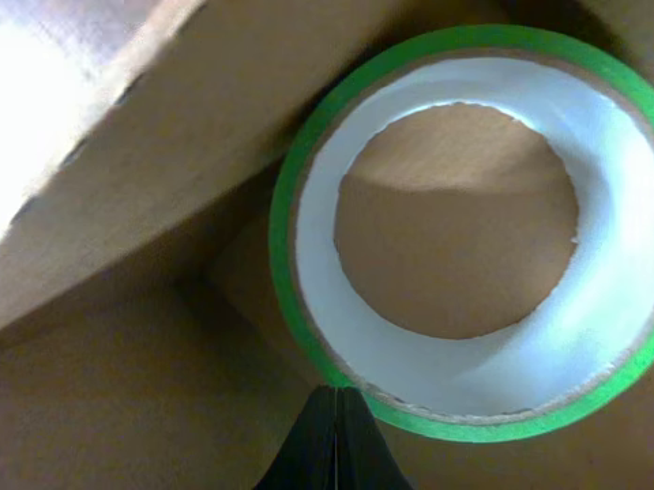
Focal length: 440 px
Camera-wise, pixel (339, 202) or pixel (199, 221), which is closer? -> Pixel (199, 221).
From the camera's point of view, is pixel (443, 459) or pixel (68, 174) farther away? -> Pixel (443, 459).
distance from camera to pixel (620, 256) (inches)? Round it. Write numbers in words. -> Four inches.
